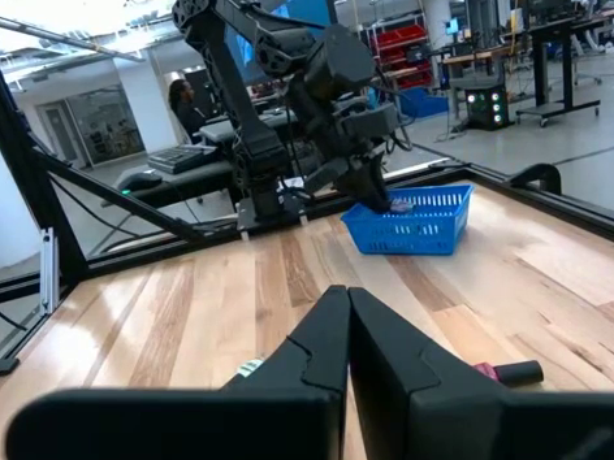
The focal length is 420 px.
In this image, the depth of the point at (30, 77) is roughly 167 in.
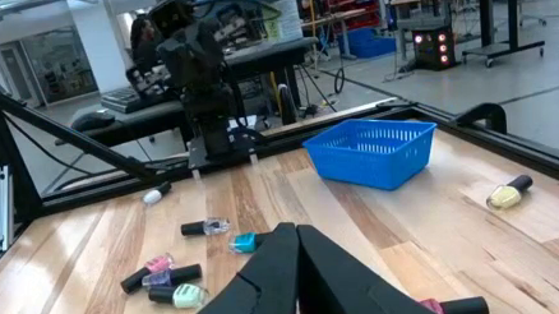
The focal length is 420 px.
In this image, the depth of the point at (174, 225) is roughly 23 in.
